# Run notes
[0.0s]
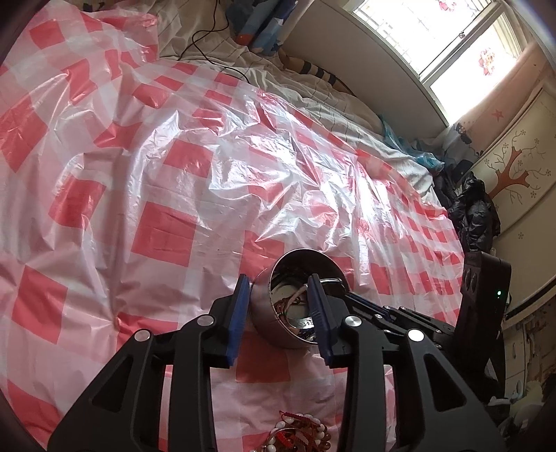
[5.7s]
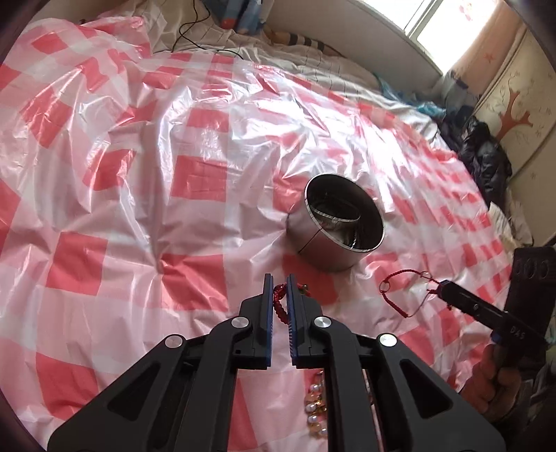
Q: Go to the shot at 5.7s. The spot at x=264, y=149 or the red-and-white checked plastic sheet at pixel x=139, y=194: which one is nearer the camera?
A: The red-and-white checked plastic sheet at pixel x=139, y=194 is closest.
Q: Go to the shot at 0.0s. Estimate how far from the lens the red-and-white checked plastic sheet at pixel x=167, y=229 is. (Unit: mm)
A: Roughly 185 mm from the viewpoint.
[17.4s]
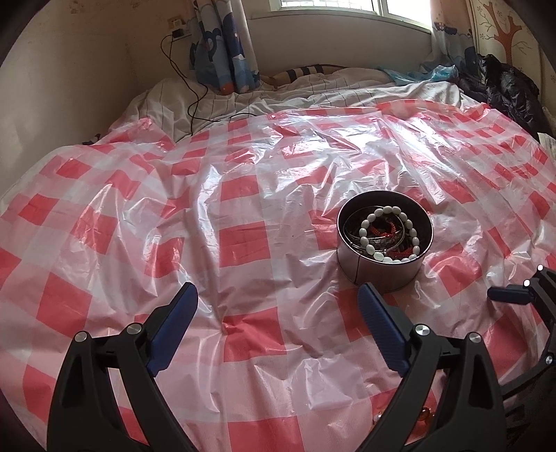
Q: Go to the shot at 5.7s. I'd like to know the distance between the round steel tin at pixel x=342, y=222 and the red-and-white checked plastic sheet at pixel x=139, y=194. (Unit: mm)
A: 205 mm or so.
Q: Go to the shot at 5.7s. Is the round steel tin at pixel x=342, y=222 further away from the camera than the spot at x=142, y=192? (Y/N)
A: Y
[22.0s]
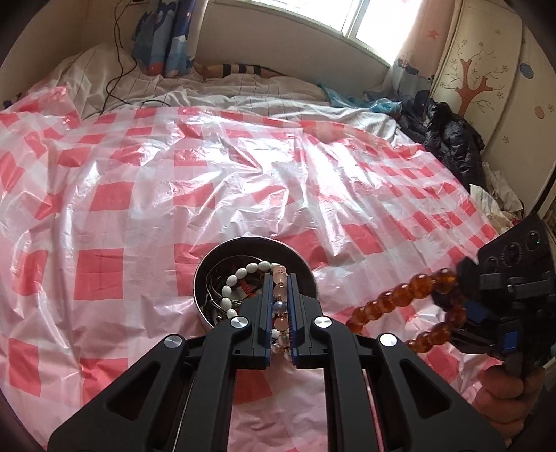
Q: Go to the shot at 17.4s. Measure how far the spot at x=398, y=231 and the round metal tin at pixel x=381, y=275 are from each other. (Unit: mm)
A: Close to 52 mm.
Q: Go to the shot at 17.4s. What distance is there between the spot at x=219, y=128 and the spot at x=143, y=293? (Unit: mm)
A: Roughly 506 mm.
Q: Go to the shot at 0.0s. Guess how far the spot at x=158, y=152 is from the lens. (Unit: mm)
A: Maybe 213 mm.
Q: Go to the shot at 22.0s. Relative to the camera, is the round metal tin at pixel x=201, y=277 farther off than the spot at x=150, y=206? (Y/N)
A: N
